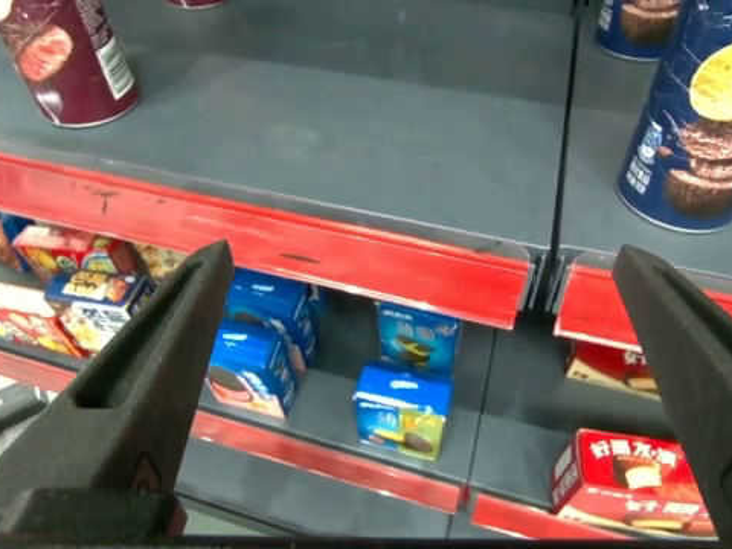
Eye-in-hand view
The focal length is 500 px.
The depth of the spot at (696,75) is 20 centimetres.
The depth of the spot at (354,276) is 29 centimetres.
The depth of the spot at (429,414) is 47 centimetres.
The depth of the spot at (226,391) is 55 centimetres.
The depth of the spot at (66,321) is 56 centimetres.
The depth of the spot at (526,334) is 64 centimetres.
